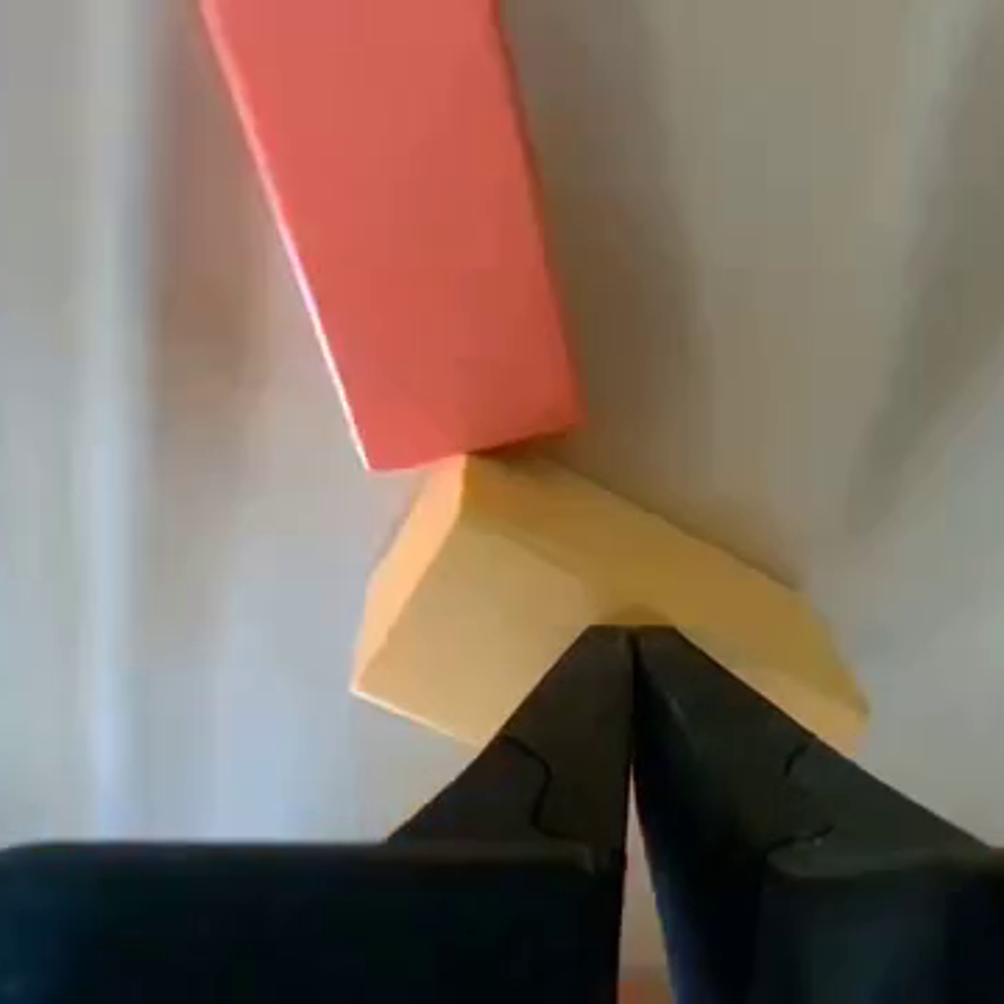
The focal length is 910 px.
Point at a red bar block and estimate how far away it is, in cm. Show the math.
Position in the image: (366, 79)
Endpoints: (286, 239), (530, 181)
Span in pixels = sqrt((530 - 286)^2 + (239 - 181)^2) = 251 px
Actual span: about 2.4 cm
Depth = focal length * actual span / span in pixels = 910 * 2.4 / 251 = 8.7 cm
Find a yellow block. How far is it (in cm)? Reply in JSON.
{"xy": [528, 559], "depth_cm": 9.7}
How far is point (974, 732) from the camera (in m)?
0.142
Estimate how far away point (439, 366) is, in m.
0.093
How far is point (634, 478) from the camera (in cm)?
11.7
